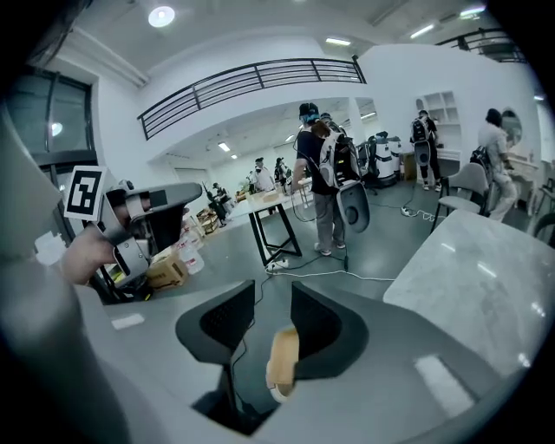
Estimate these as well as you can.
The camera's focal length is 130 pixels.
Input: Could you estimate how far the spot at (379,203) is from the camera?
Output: 75.6 inches
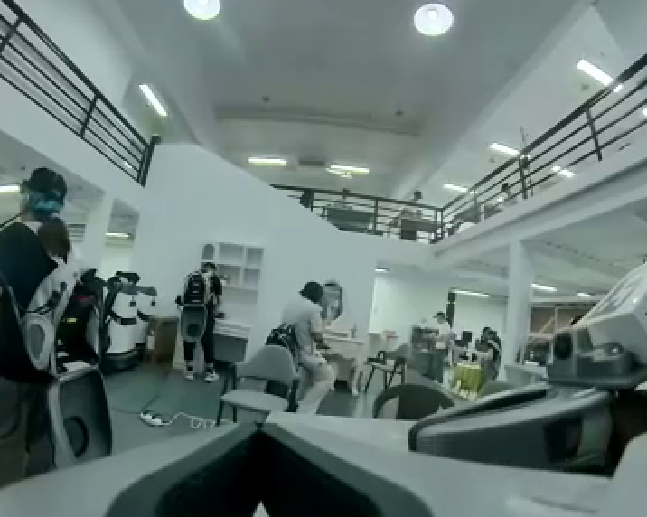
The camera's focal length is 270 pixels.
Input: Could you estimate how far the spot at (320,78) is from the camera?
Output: 206.2 inches
